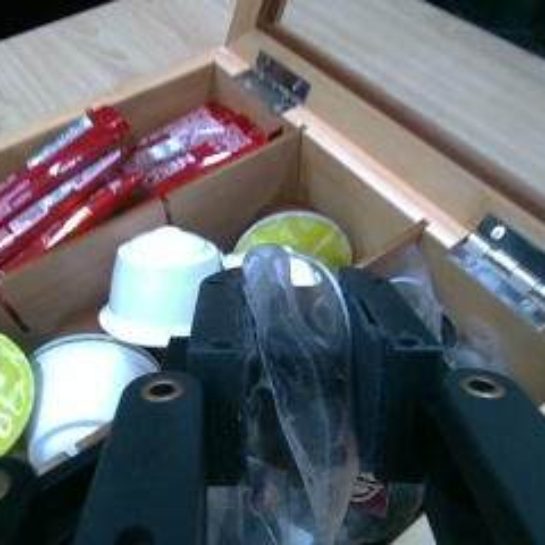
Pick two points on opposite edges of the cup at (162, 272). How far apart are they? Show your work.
Real span ~ 4.3 cm
Endpoints: (129, 340), (183, 233)
Span in pixels = sqrt((183 - 129)**2 + (340 - 233)**2) = 120 px
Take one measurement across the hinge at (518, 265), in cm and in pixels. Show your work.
Real span ~ 2.0 cm
Endpoints: (497, 294), (534, 246)
Span in pixels = sqrt((534 - 497)**2 + (294 - 246)**2) = 61 px
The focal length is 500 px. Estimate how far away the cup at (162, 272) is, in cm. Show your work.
Depth = focal length * real span / span in pixels = 500 * 4.3 / 120 = 17.9 cm
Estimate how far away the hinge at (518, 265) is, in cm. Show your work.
Depth = focal length * real span / span in pixels = 500 * 2.0 / 61 = 16.4 cm
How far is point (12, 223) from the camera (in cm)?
20.1
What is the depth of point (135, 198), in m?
0.21
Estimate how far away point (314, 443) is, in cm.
8.5
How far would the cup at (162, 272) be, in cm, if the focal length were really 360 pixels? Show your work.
Depth = focal length * real span / span in pixels = 360 * 4.3 / 120 = 12.9 cm
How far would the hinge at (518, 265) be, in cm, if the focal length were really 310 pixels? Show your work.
Depth = focal length * real span / span in pixels = 310 * 2.0 / 61 = 10.2 cm
